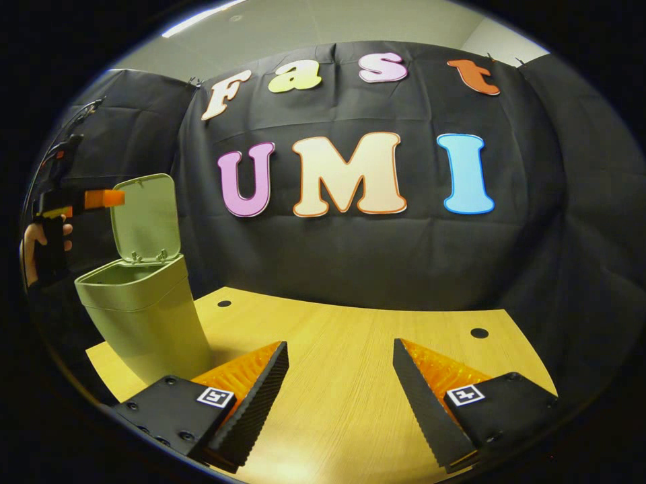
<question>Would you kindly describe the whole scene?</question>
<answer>A fisheye view shows a gripper with two black and orange fingers over a light wood-look tabletop, with an open green bin on the left. Behind it, black fabric carries colourful letters spelling "Fast UMI". At the far left, a hand holds a black device with an orange tip.</answer>
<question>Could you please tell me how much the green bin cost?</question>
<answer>Sorry, the photo can't show its price.</answer>
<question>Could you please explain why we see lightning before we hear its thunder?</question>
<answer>Light travels much faster than sound, so the flash reaches us first.</answer>
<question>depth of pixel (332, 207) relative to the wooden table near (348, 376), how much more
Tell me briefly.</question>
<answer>The extra depth of pixel (332, 207) over the wooden table near (348, 376) is 32.3 cm.</answer>
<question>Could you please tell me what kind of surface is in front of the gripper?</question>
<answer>A light wood-look tabletop.</answer>
